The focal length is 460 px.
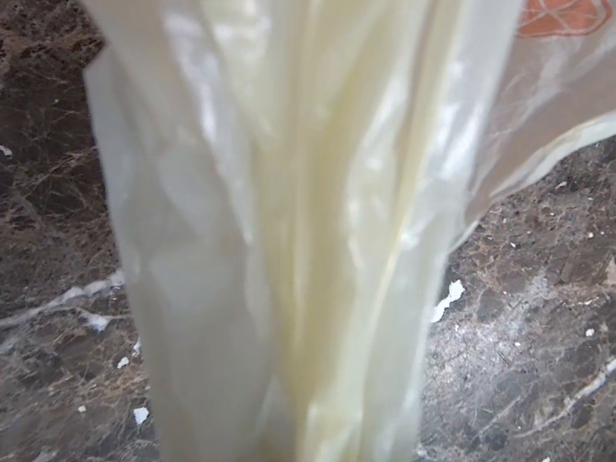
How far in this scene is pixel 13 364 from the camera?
209mm

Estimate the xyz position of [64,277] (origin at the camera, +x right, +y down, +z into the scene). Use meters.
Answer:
(-0.102, 0.018, 0.210)

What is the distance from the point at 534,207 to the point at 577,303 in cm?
5.9

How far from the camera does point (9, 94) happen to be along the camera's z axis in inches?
8.05

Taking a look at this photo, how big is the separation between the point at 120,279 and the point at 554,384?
0.232 m

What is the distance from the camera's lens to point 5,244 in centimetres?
20.6

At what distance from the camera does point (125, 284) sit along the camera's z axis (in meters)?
0.213

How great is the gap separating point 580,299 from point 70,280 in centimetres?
26.3

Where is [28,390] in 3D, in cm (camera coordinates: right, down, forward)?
(-11.4, 6.1, 21.0)

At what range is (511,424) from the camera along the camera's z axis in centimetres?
25.0

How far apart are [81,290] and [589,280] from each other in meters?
0.264

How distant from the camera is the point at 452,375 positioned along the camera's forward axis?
24.3 cm

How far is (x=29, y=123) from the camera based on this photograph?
0.206 m

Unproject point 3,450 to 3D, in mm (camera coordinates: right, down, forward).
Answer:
(-123, 83, 209)

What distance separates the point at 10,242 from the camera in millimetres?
207

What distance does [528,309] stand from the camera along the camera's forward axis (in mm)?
250
